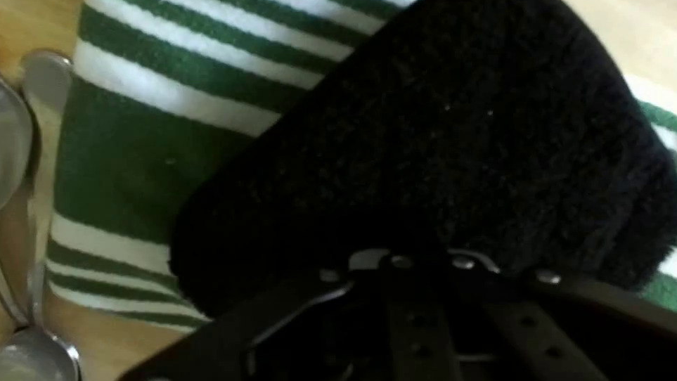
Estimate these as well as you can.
pixel (211, 355) camera distance ... 3.6 in
Euclidean pixel (571, 287)–the striped towel @ (133, 165) ... 6.0 in
